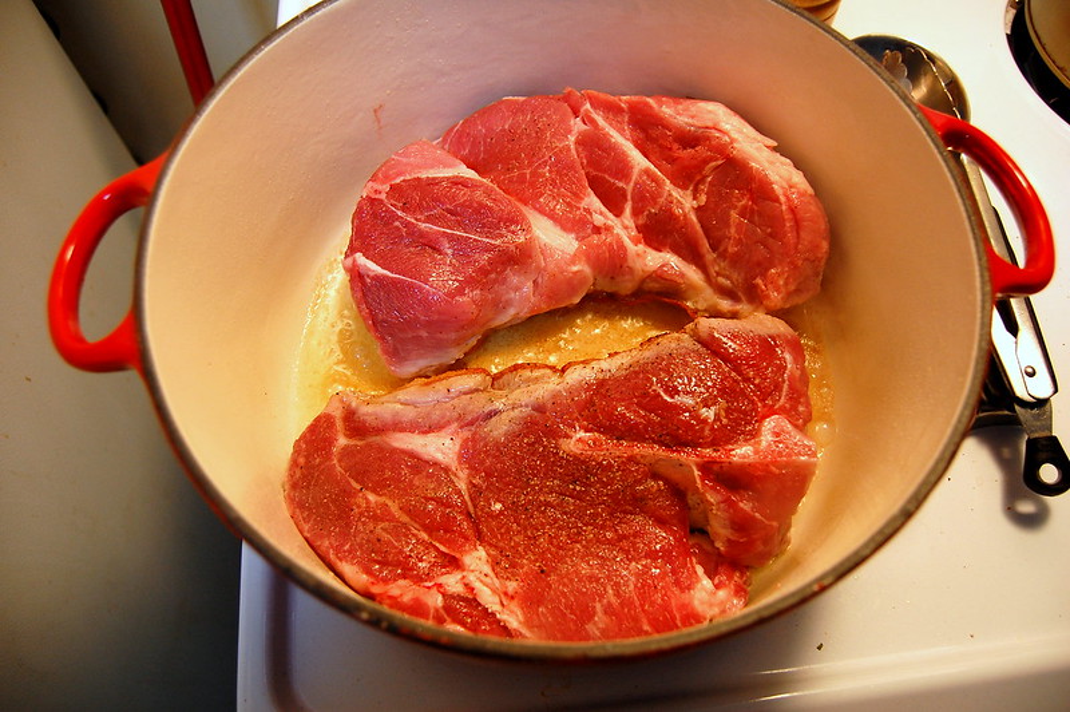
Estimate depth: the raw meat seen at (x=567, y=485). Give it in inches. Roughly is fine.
Maybe 13 in.

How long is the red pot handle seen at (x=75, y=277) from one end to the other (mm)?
69 mm, roughly.

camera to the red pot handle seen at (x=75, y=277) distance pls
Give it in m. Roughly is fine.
I'd estimate 0.30 m.

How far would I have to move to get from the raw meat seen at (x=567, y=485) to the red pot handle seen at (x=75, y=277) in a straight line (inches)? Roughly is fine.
My estimate is 8 in.

